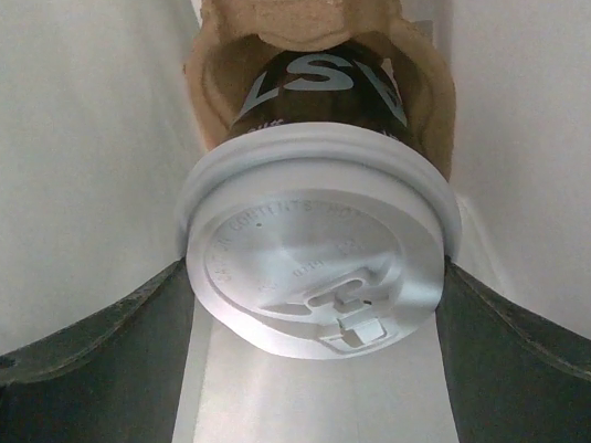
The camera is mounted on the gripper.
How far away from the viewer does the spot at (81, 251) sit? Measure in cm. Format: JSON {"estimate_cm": 25.2}
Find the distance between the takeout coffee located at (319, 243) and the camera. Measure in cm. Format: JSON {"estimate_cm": 13.4}
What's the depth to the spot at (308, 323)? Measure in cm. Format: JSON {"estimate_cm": 15.9}
